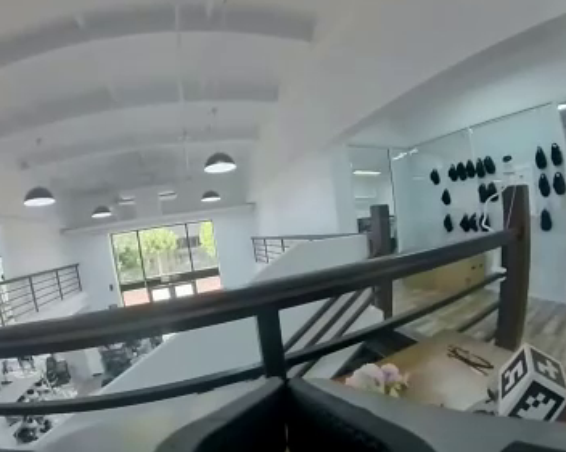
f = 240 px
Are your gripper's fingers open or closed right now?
My gripper looks closed, with its two dark fingers meeting at the bottom of the view.
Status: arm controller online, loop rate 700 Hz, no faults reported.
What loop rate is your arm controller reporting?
The arm controller is reporting a loop rate of 700 Hz.
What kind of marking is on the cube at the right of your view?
It has black-and-white square patterns that look like fiducial markers.
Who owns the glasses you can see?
I can't tell from a photo.
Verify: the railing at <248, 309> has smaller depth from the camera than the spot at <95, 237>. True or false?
True.
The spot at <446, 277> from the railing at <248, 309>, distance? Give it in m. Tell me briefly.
Straight-line distance, the spot at <446, 277> to the railing at <248, 309>: 3.65m.
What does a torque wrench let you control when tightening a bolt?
How much torque is applied.
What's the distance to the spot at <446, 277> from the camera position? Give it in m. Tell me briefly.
In camera coordinates, the spot at <446, 277> has a depth of 3.16m.
